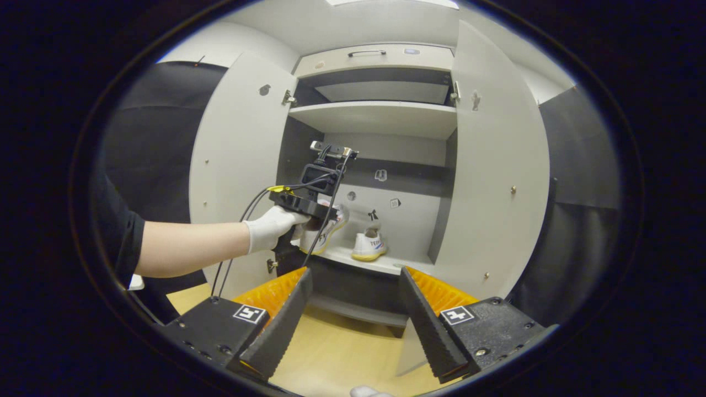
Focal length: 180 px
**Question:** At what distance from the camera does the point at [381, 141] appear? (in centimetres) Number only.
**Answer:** 64.6

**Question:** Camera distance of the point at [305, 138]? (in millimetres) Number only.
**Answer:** 592

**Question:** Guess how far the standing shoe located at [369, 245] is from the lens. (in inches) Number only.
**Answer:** 17.6

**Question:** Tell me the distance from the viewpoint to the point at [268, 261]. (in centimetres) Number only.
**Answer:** 47.4

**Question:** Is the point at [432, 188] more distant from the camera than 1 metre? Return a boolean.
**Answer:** false

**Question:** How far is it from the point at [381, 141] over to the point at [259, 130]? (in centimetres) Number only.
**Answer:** 44.8

